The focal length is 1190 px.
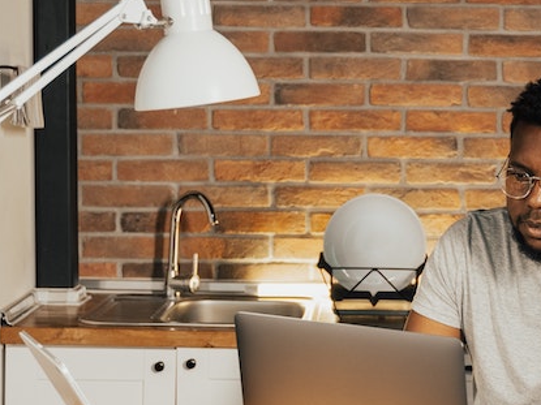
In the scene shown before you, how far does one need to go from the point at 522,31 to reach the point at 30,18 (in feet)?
4.79

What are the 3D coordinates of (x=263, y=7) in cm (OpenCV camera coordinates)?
(-2, -60, 371)

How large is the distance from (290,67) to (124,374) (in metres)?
1.11

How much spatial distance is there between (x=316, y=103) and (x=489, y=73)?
1.78ft

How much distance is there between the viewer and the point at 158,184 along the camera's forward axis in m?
3.77

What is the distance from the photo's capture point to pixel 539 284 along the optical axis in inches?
90.5

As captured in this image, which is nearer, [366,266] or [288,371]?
[288,371]

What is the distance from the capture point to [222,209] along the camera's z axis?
3.76m

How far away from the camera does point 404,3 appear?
3666 millimetres

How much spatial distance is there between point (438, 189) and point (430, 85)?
1.06 ft

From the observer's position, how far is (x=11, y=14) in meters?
3.36

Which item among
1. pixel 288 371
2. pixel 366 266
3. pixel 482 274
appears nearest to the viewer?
pixel 288 371

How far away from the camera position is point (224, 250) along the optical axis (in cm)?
376

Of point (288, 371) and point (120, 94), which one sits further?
point (120, 94)

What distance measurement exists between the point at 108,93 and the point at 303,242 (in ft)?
2.47

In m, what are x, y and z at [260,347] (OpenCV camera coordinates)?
(-0.02, 0.22, 1.79)

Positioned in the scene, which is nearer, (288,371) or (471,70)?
(288,371)

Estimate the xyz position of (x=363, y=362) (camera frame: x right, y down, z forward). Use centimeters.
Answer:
(13, 23, 168)

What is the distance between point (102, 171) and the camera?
3779 mm

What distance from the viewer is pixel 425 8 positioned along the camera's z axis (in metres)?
3.66

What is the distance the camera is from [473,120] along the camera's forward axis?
365 centimetres

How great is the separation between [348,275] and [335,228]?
138mm

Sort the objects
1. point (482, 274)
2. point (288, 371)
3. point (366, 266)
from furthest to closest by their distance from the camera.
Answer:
point (366, 266)
point (482, 274)
point (288, 371)
